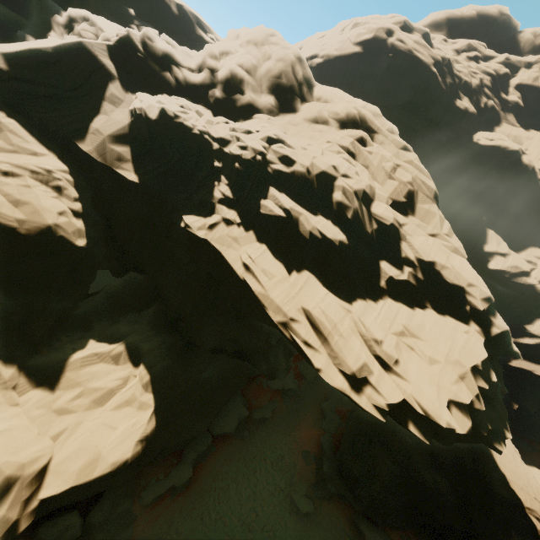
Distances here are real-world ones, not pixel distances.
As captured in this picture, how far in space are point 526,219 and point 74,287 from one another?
69563 millimetres

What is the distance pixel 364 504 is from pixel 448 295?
57.8 ft

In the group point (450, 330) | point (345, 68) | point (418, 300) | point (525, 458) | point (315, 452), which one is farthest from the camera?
point (345, 68)

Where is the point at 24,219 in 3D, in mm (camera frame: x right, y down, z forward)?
(-12355, -2522, 13562)

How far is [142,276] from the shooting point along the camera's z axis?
19094 millimetres

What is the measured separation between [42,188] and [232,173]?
421 inches

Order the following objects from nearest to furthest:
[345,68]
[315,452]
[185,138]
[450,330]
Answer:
[450,330] → [185,138] → [315,452] → [345,68]

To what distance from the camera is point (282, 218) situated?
1583cm

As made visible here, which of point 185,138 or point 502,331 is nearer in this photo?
point 502,331

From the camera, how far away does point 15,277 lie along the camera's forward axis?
13352 mm

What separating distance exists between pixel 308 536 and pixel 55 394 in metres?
18.5

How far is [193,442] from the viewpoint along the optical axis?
19.0m

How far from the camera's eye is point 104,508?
13812mm

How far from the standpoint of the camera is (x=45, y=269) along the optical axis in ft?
47.0

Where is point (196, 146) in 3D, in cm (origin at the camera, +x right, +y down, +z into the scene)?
(-504, -843, 1842)

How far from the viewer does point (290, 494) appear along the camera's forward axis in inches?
801

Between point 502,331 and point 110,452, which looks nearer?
point 110,452

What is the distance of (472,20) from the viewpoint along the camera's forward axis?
225ft

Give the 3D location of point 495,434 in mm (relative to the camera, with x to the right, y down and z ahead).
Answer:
(11200, 8186, 13398)

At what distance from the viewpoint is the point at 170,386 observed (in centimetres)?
1647

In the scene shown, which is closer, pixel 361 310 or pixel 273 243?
pixel 361 310

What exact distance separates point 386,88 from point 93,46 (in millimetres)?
54999

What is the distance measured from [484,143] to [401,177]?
4939cm
